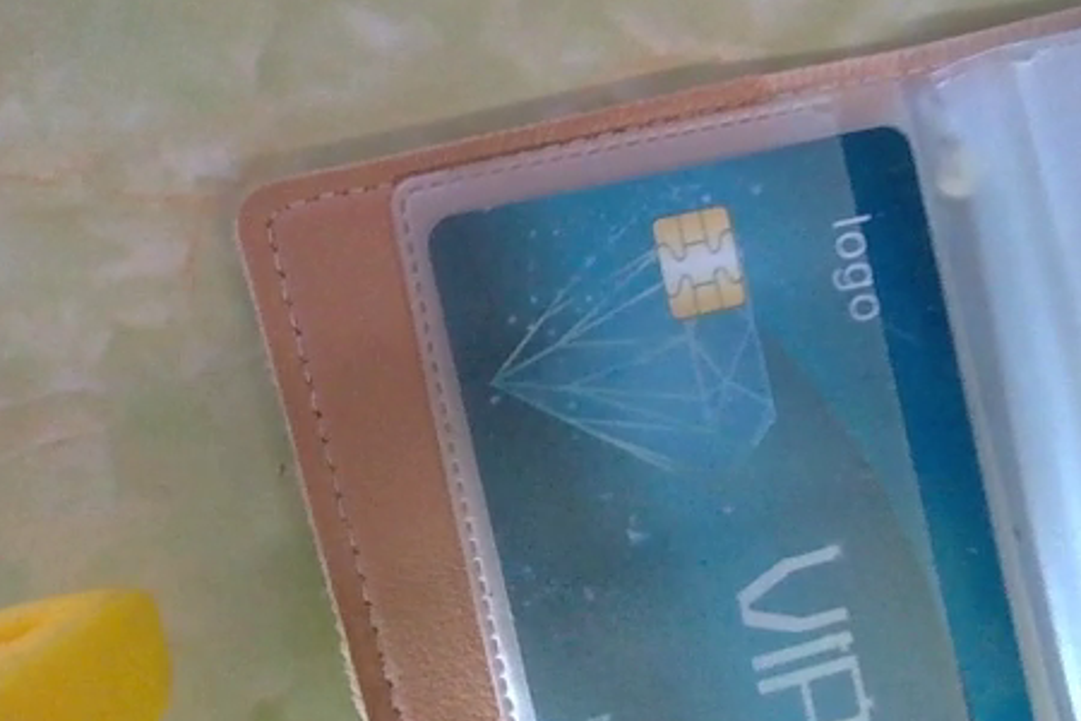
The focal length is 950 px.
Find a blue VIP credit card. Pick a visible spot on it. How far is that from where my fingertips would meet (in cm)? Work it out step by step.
Where the fingertips would meet: at (630, 580), depth ~ 9.5 cm
Blue VIP credit card: at (767, 659), depth ~ 10.2 cm
Ahead = object depth - fingertip depth = 10.2 - 9.5 = 0.7 cm
Right of the fingertips ~ 1.5 cm
Down from the fingertips ~ 1.1 cm
Straight-line distance = sqrt(ahead**2 + right**2 + down**2) = sqrt(0.7**2 + 1.5**2 + 1.1**2) = 2.0 cm
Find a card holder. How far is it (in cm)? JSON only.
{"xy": [335, 239], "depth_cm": 9.9}
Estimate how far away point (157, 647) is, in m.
0.094
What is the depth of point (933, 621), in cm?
10.5
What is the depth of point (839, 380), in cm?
10.4
